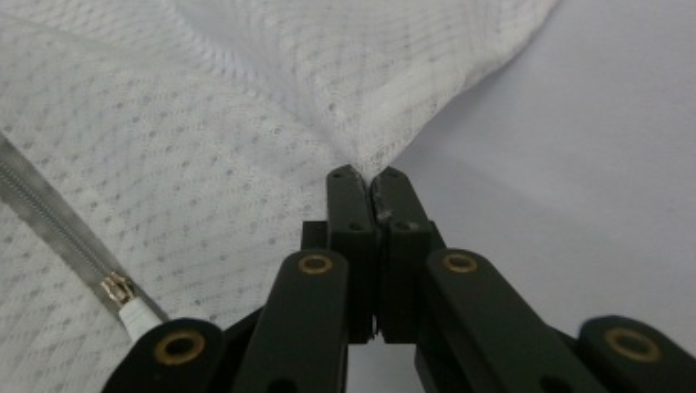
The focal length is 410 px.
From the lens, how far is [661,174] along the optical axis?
0.407 feet

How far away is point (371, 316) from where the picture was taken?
80 millimetres

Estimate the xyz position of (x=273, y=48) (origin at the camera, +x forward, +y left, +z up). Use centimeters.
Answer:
(14.9, 2.8, 5.5)

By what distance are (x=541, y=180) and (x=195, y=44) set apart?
0.498 feet

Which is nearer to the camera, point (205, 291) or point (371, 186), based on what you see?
point (371, 186)

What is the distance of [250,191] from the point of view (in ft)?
0.436

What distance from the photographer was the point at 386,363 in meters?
0.122

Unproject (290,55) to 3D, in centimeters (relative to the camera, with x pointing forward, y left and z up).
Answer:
(14.3, 2.0, 5.0)

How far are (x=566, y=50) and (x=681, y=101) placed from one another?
1.51 inches

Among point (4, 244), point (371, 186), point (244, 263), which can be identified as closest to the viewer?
point (371, 186)

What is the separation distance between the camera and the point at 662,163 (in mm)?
125

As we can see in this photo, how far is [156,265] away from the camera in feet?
0.434

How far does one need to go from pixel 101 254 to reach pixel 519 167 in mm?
143

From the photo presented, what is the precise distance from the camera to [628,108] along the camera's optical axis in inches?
5.24

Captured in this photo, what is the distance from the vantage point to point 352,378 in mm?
122

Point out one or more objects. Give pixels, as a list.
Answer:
- mesh [224, 102]

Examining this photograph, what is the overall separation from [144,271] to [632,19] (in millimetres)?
188
